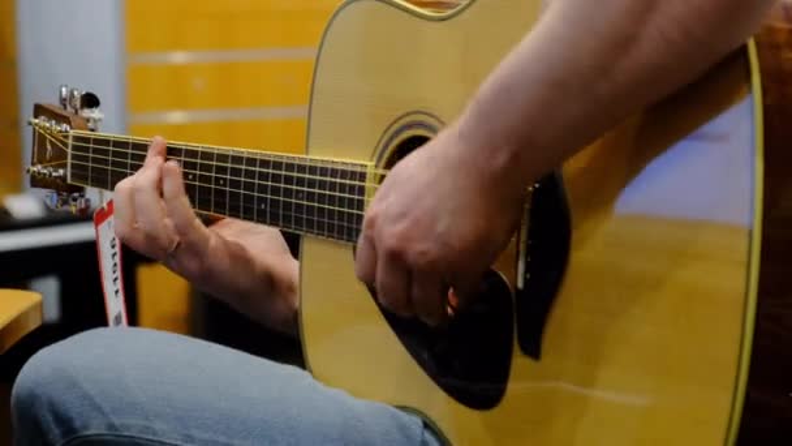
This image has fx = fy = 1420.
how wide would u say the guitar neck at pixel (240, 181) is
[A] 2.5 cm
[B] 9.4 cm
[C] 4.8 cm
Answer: C
